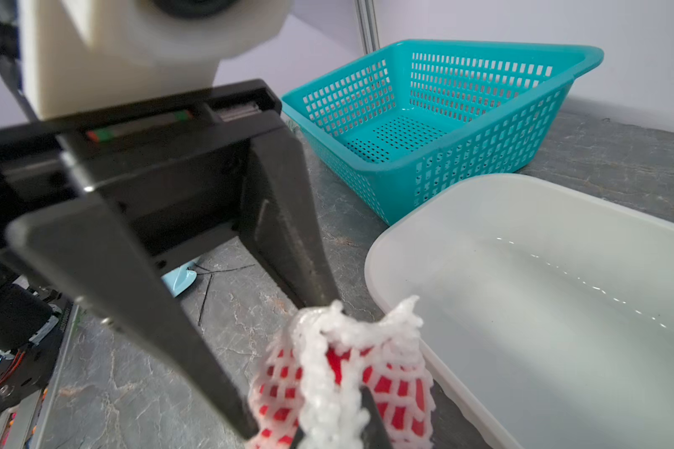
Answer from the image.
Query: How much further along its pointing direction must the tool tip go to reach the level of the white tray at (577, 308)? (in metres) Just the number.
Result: 0.104
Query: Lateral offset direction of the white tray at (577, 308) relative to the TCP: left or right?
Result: right
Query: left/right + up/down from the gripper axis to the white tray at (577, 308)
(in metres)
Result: 0.174 to the right, then 0.043 down
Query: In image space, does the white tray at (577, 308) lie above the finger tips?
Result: yes
